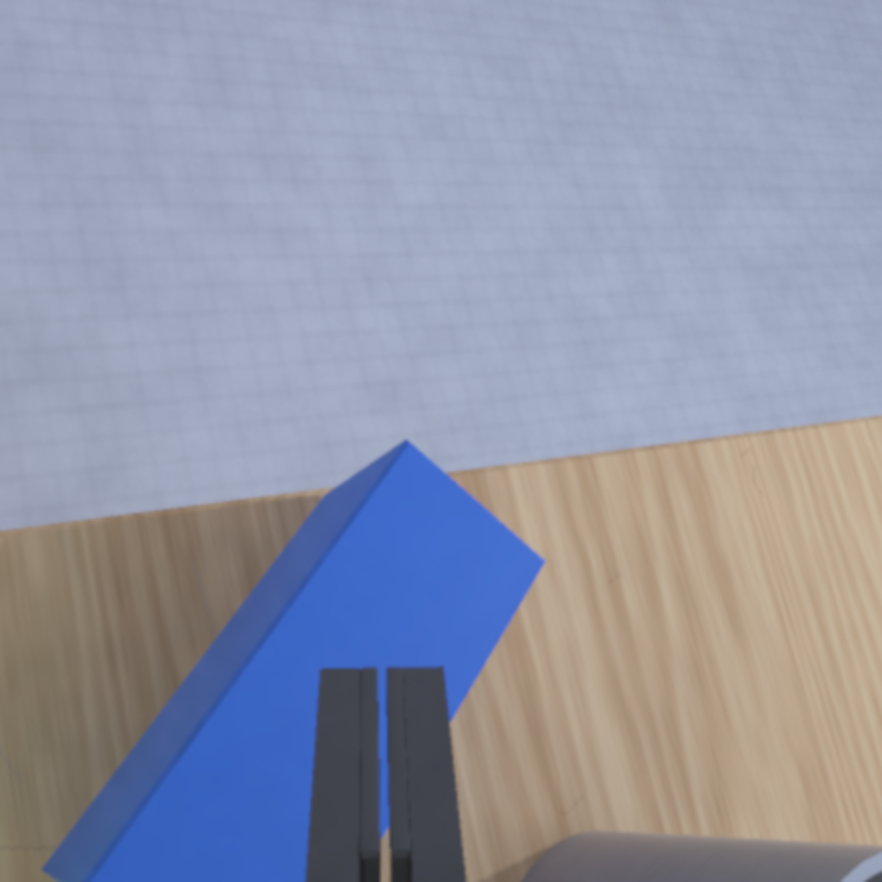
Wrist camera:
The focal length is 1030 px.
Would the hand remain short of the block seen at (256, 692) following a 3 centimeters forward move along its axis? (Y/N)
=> Y
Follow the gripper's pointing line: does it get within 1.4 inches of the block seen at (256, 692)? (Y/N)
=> N
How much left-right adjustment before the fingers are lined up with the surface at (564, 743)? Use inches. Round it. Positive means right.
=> 2
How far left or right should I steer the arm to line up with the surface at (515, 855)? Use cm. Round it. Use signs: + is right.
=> 4
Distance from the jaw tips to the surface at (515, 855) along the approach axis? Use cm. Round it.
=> 10
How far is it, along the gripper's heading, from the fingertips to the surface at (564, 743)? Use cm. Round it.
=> 12
